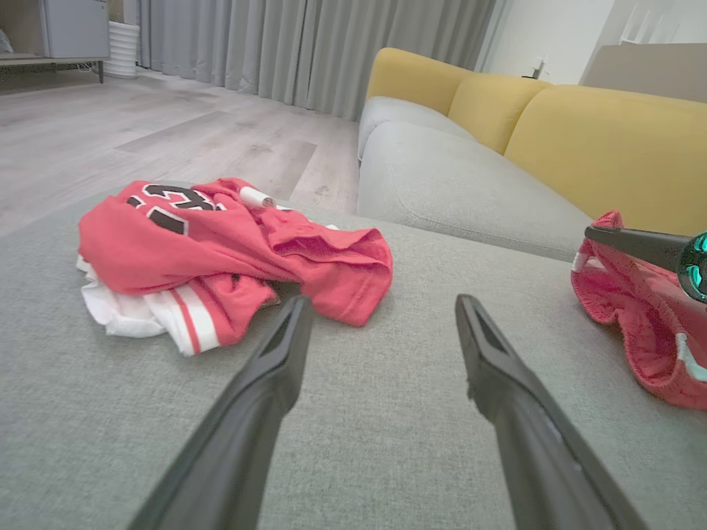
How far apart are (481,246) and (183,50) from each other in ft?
12.424

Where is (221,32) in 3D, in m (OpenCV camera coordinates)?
(-1.139, -2.016, 3.239)

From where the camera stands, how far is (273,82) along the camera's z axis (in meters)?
3.409

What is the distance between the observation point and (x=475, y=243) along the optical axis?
455 millimetres

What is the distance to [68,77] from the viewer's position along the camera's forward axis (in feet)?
7.893

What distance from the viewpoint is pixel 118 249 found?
0.228m

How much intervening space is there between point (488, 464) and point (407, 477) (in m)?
0.047

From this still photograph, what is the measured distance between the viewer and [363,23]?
318.8cm

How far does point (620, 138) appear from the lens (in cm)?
89.7

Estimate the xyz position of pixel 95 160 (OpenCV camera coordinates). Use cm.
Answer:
(-93.7, -37.9, 137.4)

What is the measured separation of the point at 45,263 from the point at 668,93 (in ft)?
5.399

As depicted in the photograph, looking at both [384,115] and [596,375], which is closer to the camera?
[596,375]

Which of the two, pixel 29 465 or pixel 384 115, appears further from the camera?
pixel 384 115

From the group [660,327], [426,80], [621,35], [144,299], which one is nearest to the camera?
[144,299]

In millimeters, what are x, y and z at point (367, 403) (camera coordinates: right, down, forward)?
(8, 78, 200)

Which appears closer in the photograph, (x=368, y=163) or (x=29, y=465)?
(x=29, y=465)

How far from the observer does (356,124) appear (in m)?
3.369

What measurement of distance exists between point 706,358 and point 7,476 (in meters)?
0.441

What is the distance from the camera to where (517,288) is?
346mm

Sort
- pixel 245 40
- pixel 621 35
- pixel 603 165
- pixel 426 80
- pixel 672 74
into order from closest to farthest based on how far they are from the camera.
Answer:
1. pixel 603 165
2. pixel 672 74
3. pixel 621 35
4. pixel 426 80
5. pixel 245 40

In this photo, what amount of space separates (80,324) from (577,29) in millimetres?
2331

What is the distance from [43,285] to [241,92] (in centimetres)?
363.0

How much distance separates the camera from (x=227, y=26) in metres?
3.219
